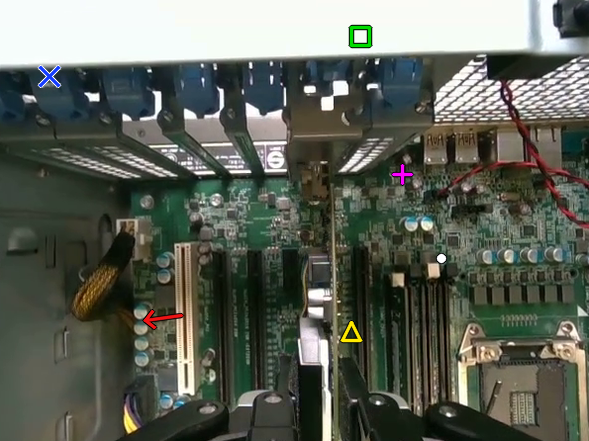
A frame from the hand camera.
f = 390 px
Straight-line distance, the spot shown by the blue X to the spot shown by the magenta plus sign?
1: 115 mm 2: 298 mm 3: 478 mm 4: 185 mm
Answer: 4: 185 mm
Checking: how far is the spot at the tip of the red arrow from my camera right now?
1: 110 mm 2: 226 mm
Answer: 2: 226 mm
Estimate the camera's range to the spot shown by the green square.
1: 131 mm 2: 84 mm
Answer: 2: 84 mm
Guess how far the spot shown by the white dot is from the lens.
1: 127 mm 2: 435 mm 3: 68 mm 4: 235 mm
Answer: 4: 235 mm
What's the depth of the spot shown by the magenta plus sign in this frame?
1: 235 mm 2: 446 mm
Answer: 1: 235 mm
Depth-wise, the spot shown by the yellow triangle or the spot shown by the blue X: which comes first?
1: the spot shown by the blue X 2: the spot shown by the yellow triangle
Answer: 1: the spot shown by the blue X
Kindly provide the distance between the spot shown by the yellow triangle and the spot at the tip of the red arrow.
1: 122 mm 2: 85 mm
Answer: 1: 122 mm
